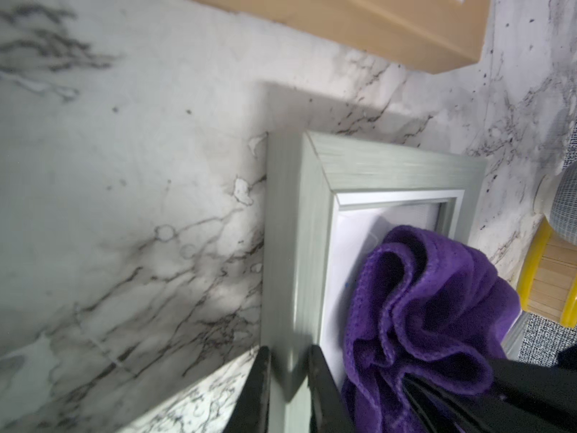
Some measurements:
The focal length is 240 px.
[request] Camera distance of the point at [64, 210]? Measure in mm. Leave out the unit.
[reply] 60
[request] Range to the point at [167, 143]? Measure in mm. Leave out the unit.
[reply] 70
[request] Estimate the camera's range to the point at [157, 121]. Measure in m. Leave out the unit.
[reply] 0.067
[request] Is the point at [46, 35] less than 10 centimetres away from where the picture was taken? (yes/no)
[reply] Yes
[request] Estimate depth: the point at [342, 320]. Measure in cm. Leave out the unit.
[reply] 11.5
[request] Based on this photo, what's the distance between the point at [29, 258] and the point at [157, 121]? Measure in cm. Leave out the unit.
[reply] 4.5
